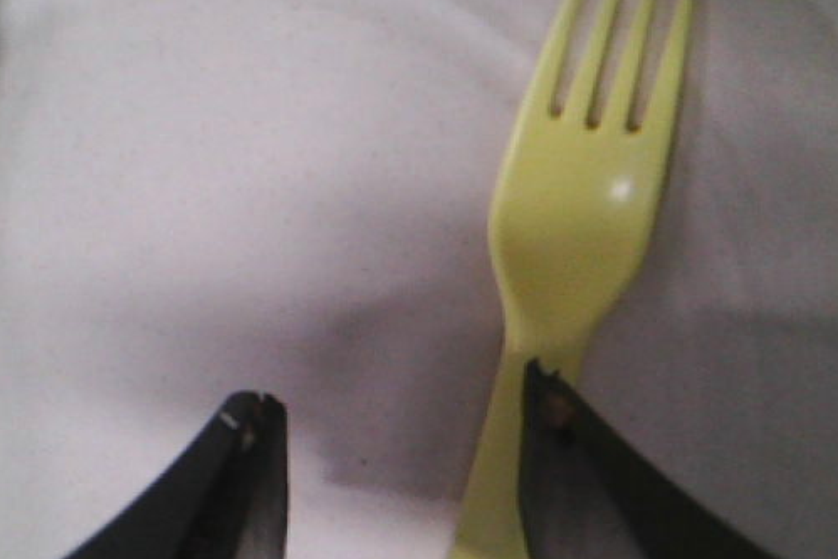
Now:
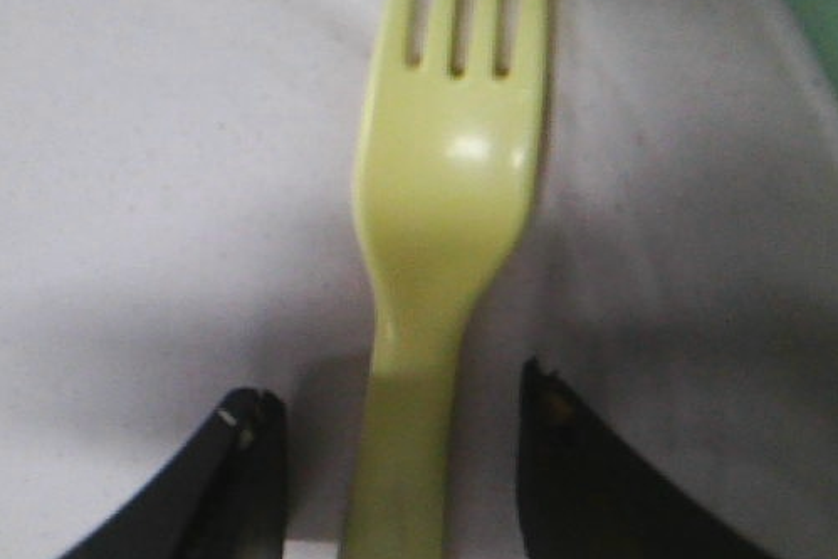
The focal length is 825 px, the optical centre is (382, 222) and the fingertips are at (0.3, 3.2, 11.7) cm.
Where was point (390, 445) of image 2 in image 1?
[508, 439]
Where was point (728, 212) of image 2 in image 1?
[822, 259]
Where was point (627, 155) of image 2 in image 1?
[737, 204]
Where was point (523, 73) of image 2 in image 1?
[651, 129]
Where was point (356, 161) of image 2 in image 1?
[496, 193]
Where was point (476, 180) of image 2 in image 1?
[603, 215]
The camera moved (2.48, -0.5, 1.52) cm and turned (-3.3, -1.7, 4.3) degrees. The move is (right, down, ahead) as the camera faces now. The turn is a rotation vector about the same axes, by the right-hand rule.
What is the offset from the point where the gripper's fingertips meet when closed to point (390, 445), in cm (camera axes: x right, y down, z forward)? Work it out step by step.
Same point in image 1: (508, 439)
Lens distortion: small
Without the rotation = (508, 439) rotated by (3.3, 1.7, -4.3) degrees = (545, 379)
Parallax in x = 545 - 390 = 155 px
Pixels from centre = 545 - 382 = 163 px
Depth = (focal length · move right - pixels from centre · move ahead) / parallax = (825 · 2.48 - 163 · 1.52) / 155 = (2046 - 247.76) / 155 = 1798.24 / 155 = 11.6 cm
Right of the camera = (x - centre x) · depth / focal length = (390 - 382) · 11.6 / 825 = 0.1 cm
Down from the camera = (y - centre y) · depth / focal length = (445 - 222) · 11.6 / 825 = 3.1 cm
Offset = (right, down, depth) - fingertips = (0.1, 3.1, 11.6) - (0.3, 3.2, 11.7) = (-0.2, -0.1, -0.1) cm
Between the fingers? yes
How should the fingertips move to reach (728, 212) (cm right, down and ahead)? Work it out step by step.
Same point in image 1: (822, 259)
Lens distortion: small
Without the rotation = (822, 259) rotated by (3.3, 1.7, -4.3) degrees = (854, 177)
Parallax in x = 854 - 728 = 126 px
Pixels from centre = 854 - 382 = 472 px
Depth = (focal length · move right - pixels from centre · move ahead) / parallax = (825 · 2.48 - 472 · 1.52) / 126 = (2046 - 717.44) / 126 = 1328.56 / 126 = 10.5 cm
Right of the camera = (x - centre x) · depth / focal length = (728 - 382) · 10.5 / 825 = 4.4 cm
Down from the camera = (y - centre y) · depth / focal length = (212 - 222) · 10.5 / 825 = -0.1 cm
Offset = (right, down, depth) - fingertips = (4.4, -0.1, 10.5) - (0.3, 3.2, 11.7) = (4.1, -3.3, -1.2) cm
Between the fingers? no
